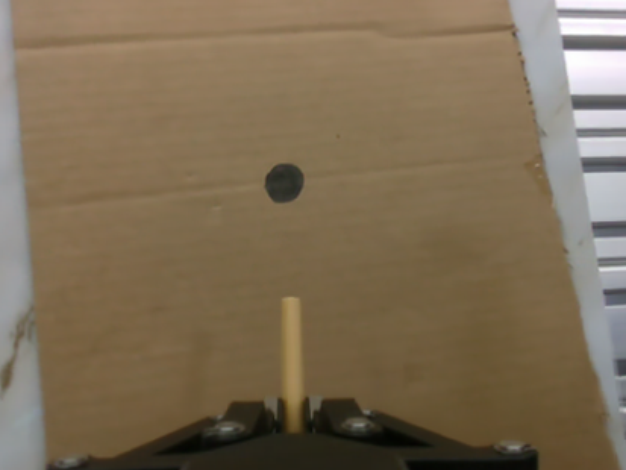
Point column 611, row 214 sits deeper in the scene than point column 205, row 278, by 5.9 cm.
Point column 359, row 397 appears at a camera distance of 35.6 cm.
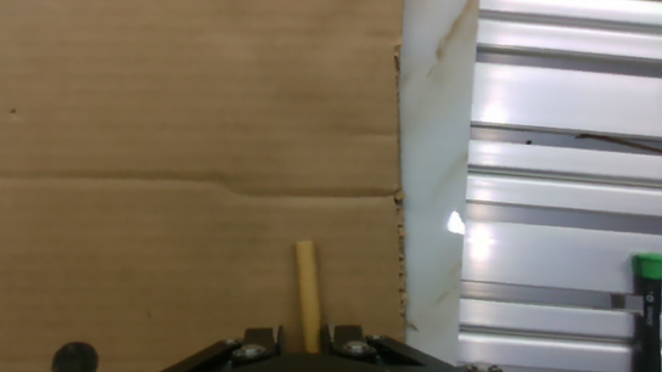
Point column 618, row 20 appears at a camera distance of 28.4 cm.
